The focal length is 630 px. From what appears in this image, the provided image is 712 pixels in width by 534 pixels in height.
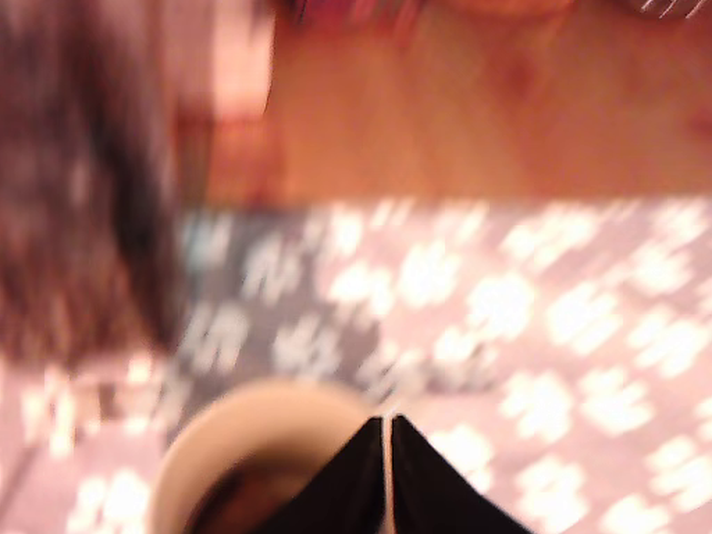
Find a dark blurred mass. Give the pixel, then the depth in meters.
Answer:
[43,167], 0.185 meters

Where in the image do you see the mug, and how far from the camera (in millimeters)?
(196, 445), 199 millimeters

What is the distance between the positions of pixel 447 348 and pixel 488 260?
0.060 meters

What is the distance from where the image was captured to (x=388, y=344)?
306 mm

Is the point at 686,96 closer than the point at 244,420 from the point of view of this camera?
No

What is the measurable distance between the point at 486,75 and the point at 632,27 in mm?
146

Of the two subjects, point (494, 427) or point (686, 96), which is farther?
point (686, 96)

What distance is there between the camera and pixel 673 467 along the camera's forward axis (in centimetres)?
29.2

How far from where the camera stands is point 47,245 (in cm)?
21.1

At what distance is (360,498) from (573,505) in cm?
21.9

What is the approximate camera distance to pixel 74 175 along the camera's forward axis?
0.630 ft

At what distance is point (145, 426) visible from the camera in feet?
0.874

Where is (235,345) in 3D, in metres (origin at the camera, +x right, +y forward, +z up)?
(-0.056, 0.293, -0.037)

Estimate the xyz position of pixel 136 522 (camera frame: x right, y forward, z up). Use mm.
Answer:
(-86, 245, -101)

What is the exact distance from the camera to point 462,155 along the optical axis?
1.274 feet

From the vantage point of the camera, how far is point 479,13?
0.470m

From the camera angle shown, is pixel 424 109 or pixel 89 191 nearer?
pixel 89 191

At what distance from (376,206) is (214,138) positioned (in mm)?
101

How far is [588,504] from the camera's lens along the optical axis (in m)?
0.276
